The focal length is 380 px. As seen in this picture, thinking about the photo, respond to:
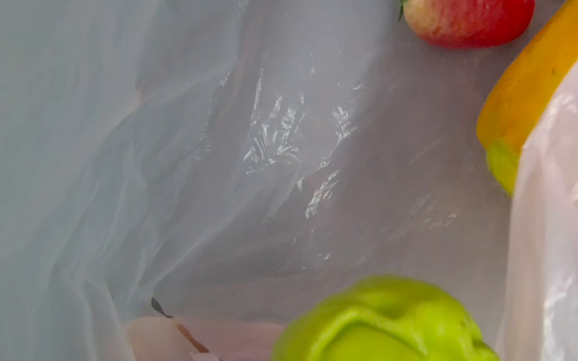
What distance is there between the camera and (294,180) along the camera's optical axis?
0.267 meters

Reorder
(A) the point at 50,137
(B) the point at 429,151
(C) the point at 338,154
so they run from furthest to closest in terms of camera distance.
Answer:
(A) the point at 50,137 → (C) the point at 338,154 → (B) the point at 429,151

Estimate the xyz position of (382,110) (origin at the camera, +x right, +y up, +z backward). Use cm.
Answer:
(6.2, 4.3, -24.4)

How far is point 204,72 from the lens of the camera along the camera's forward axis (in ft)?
0.993

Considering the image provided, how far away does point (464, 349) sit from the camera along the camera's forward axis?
0.073 metres

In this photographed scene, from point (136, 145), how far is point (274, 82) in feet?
0.389

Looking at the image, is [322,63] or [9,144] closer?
[322,63]

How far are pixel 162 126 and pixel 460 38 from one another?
0.718 ft

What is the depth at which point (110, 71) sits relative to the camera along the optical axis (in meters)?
0.338

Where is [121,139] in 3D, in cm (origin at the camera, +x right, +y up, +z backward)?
(-12.0, 2.7, -33.0)

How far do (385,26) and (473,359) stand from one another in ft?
0.716

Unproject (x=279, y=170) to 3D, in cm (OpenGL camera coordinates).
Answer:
(-0.4, 0.6, -27.3)

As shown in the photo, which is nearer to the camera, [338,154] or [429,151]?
[429,151]

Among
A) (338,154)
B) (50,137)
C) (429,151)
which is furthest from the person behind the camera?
(50,137)

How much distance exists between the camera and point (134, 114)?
12.85 inches

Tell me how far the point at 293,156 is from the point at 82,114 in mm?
179

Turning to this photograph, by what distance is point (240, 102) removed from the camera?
0.288 m

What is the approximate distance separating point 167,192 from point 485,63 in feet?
0.780

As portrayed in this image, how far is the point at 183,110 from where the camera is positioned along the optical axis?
30.8 centimetres

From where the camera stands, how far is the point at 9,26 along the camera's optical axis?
38.6cm

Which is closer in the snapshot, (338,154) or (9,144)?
(338,154)

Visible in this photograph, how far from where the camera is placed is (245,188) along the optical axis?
283mm

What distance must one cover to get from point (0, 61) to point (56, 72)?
0.195 ft
